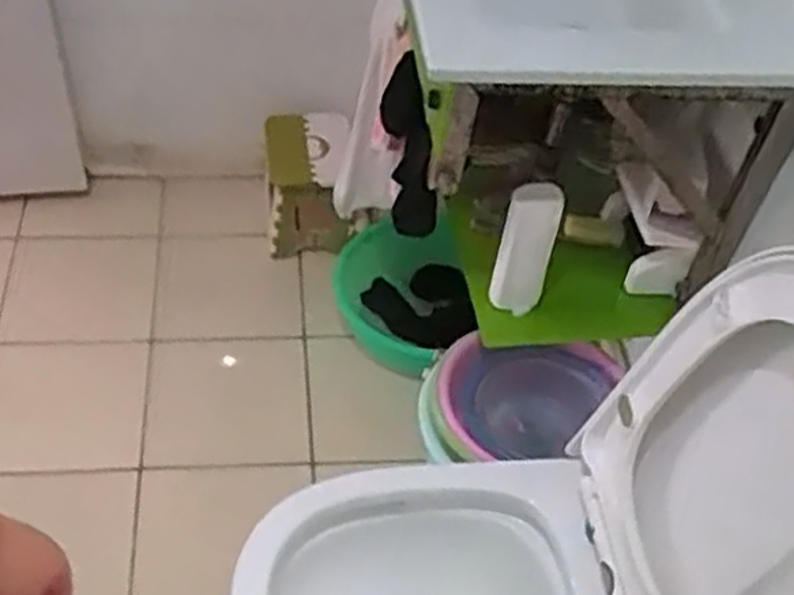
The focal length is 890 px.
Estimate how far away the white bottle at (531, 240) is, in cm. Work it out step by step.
Edges: (543, 182), (511, 314)
Actual size ≈ 18.8 cm
Size in the image = √((543 − 511)² + (314 − 182)²) = 136 px
Distance from the camera = focal length × actual size ÷ size in the image = 890 × 18.8 ÷ 136 = 123.0 cm
